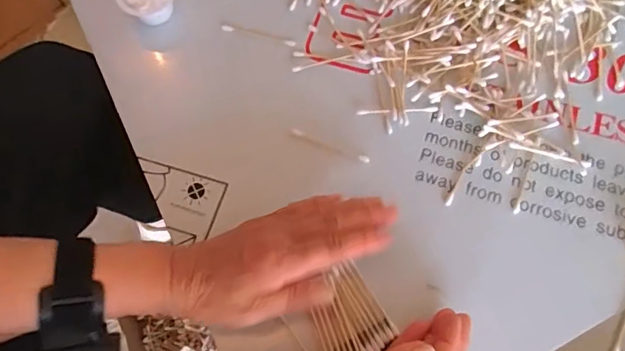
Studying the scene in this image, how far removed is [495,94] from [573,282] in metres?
0.17

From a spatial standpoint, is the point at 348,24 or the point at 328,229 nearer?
the point at 328,229

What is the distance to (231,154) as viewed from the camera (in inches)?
16.20

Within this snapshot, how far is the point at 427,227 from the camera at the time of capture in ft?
1.27

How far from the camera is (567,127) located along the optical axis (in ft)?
1.37

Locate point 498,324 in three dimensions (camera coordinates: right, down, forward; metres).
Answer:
(0.142, 0.113, 0.368)

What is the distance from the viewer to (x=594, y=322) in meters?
0.36

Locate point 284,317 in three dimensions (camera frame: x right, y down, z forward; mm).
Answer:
(-21, 109, 372)

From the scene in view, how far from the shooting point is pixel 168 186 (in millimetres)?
403

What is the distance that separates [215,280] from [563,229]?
0.28m

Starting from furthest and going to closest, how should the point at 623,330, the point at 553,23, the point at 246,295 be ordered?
the point at 553,23
the point at 623,330
the point at 246,295

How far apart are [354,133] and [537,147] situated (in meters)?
0.15

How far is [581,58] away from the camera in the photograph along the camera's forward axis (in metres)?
0.43

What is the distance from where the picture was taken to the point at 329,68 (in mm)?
436

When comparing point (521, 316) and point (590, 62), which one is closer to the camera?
point (521, 316)

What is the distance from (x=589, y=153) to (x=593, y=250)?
84mm

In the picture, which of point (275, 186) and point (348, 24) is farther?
point (348, 24)

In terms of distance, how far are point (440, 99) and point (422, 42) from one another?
6.1 cm

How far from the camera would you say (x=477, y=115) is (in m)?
0.41

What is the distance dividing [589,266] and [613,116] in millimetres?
138

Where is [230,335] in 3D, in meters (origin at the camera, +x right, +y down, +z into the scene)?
(-0.063, 0.123, 0.370)

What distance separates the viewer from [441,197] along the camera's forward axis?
15.71 inches

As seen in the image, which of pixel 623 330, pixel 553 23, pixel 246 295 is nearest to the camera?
pixel 246 295
